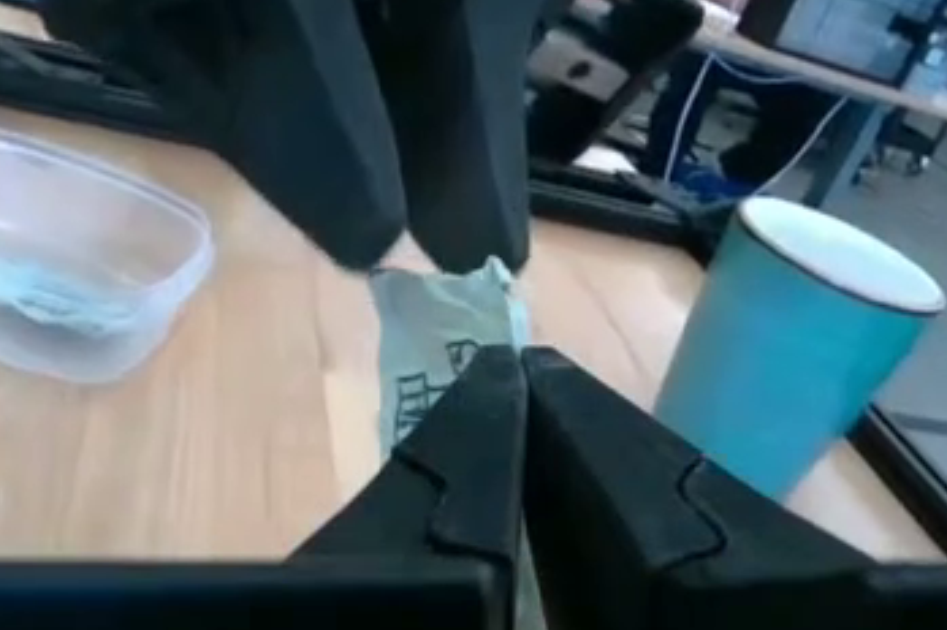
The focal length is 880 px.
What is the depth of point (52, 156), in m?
0.400
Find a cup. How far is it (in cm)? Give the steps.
Pixel: (818, 305)
Endpoints: (707, 282), (869, 402)
Size in the image = √((869 − 707)² + (402 − 282)²) = 202 px
Real size ≈ 8.5 cm
Distance from the camera = focal length × real size / size in the image = 880 × 8.5 / 202 = 37.0 cm
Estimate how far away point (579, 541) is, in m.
0.077
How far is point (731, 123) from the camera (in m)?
3.076
